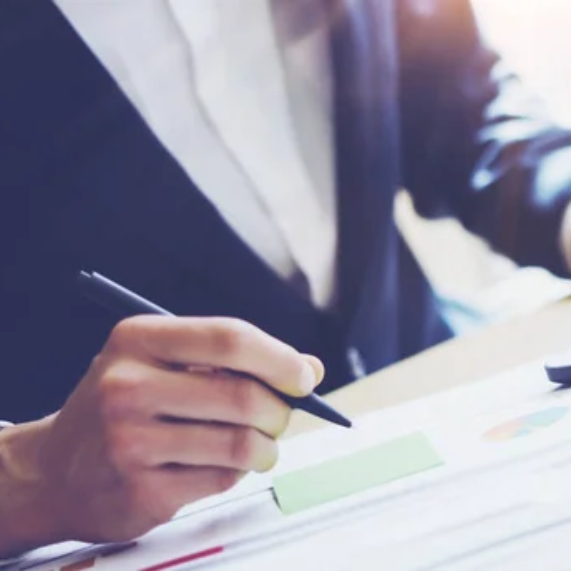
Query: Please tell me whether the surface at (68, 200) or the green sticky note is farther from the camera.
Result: It's the surface at (68, 200).
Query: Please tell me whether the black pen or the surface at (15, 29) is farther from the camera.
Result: It's the surface at (15, 29).
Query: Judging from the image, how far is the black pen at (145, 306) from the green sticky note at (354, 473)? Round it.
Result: It comes to 11 cm.
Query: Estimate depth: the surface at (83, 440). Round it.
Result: About 61 cm from the camera.
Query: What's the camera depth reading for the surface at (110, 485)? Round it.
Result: That's 60 cm.
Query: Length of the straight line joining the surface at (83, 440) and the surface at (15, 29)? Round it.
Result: I'd say 36 cm.
